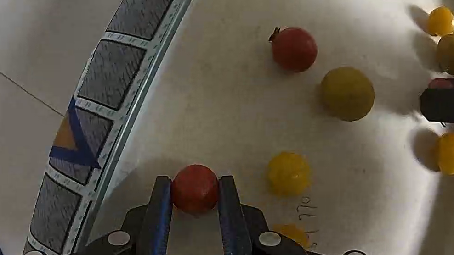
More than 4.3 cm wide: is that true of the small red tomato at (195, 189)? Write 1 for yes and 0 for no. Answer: 0
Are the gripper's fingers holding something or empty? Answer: Holding something
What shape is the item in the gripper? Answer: It is round, like a small ball.
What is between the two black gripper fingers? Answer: A small round red tomato
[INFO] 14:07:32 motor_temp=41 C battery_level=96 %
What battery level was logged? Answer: 96 %
